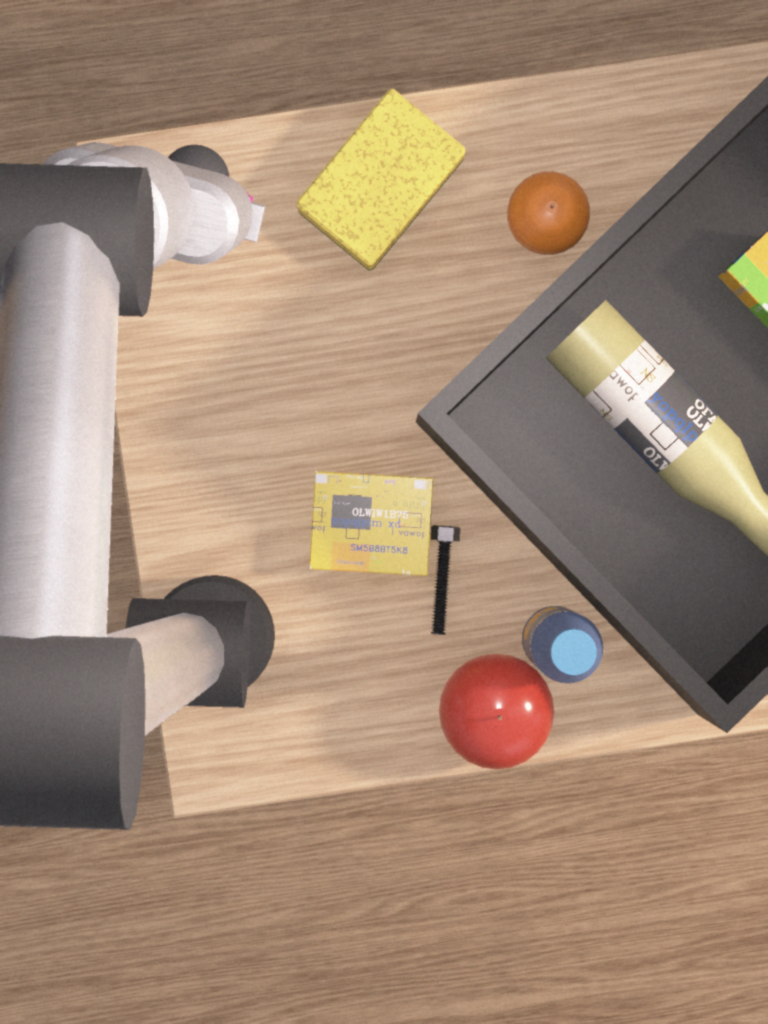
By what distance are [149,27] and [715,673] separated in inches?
42.31

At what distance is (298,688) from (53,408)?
0.67 m

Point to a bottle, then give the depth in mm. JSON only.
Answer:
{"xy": [562, 644], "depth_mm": 1255}

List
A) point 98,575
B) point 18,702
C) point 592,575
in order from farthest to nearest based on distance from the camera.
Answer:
point 592,575 → point 98,575 → point 18,702

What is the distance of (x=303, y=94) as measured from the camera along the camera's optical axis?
2087 mm

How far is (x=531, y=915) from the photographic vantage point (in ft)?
6.83

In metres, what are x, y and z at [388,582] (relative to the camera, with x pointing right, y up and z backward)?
(0.003, -0.052, -1.400)

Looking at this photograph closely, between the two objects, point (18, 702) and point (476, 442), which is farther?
point (476, 442)

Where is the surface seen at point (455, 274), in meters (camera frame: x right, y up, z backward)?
(0.053, 0.175, -1.401)

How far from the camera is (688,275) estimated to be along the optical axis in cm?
139.7

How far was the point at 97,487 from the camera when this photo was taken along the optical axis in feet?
2.42

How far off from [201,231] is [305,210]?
0.37 m

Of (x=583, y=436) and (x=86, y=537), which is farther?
(x=583, y=436)

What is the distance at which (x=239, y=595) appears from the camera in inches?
53.73

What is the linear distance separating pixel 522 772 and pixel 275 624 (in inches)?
29.52

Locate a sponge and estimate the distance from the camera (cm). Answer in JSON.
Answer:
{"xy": [380, 179], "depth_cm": 136.6}

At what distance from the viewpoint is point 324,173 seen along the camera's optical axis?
1367mm

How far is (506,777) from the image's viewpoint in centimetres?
208.3

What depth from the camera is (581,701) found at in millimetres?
1399
